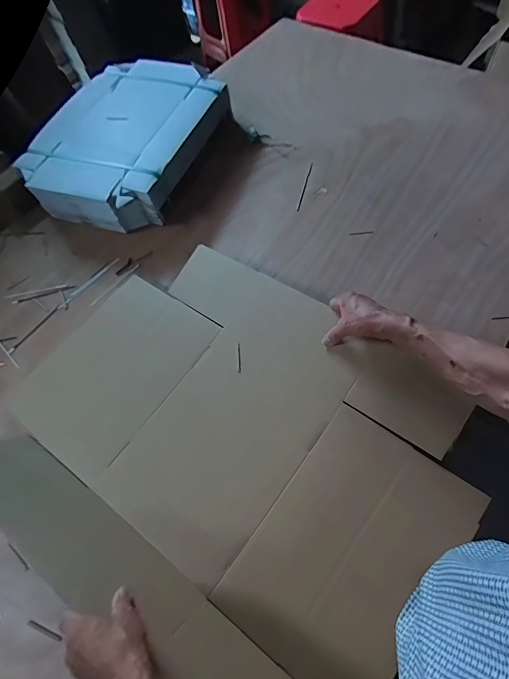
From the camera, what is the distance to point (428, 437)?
515 millimetres

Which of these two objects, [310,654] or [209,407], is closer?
[310,654]

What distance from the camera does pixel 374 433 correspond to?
0.559 m

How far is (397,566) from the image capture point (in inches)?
18.55

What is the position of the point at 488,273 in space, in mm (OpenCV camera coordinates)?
(524, -137, 739)

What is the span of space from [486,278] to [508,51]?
1245mm

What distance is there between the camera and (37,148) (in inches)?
39.95

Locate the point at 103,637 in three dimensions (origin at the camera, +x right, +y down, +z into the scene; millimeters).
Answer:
(-174, 354, 383)

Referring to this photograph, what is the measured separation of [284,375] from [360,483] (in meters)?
0.233

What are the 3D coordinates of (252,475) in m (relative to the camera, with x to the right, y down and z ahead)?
(0.001, 0.240, 0.571)

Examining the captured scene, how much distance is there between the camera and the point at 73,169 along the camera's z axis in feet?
3.160

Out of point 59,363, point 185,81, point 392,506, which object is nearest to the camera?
point 392,506

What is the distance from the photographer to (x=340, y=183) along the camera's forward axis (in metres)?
0.966

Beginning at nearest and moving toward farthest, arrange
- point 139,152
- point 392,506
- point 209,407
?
point 392,506, point 209,407, point 139,152

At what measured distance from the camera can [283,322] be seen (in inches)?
26.65

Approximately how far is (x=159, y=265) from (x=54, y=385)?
349 mm

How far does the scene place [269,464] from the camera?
0.580 m

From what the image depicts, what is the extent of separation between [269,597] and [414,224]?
0.830 m

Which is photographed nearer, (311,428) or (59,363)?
(311,428)

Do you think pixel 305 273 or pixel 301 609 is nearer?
pixel 301 609

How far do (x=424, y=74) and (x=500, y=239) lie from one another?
630mm

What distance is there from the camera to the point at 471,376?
42.2 centimetres

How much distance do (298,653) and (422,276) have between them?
73.6 cm
